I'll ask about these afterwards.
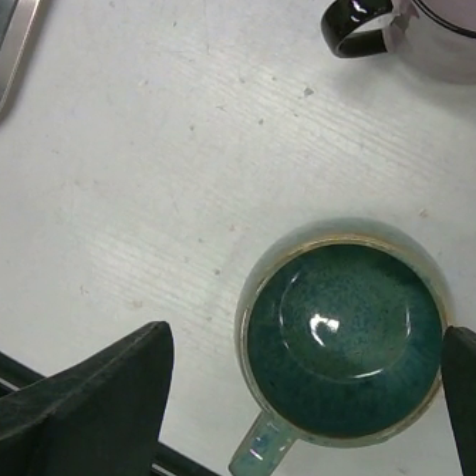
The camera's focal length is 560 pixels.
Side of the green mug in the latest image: right.
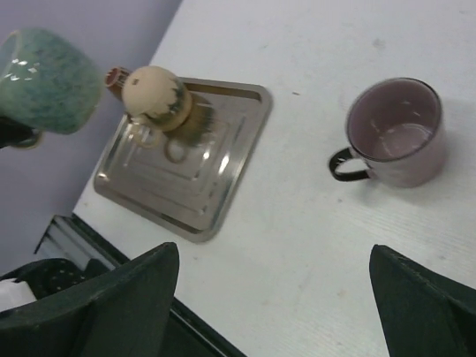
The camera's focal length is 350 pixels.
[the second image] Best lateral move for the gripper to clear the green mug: right.
